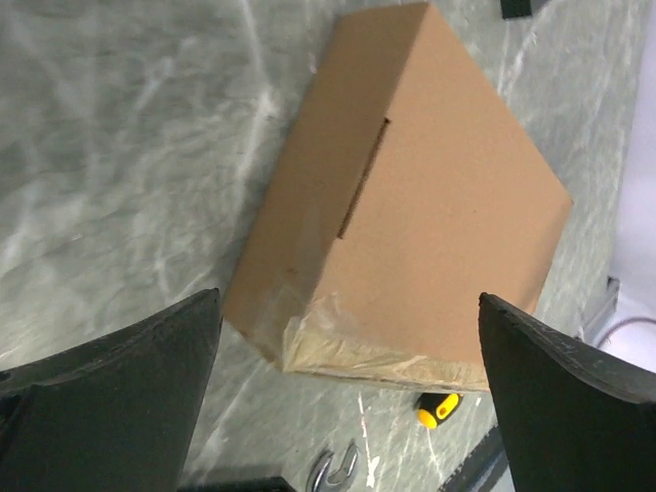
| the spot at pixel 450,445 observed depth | 47.7 cm. |
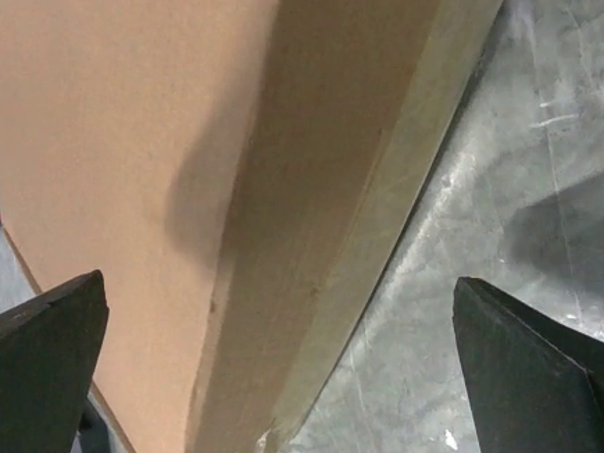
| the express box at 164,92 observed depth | 14.0 cm. |
